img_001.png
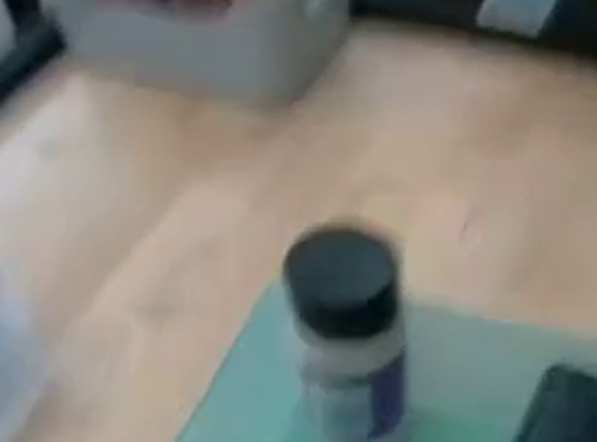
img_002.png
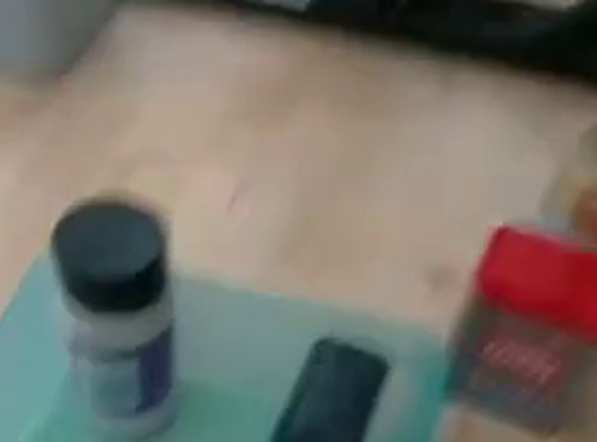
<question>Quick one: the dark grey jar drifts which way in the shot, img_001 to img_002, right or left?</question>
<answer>left</answer>
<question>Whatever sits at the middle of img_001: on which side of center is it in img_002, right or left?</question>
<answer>left</answer>
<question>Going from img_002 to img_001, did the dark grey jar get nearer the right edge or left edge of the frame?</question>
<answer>right edge</answer>
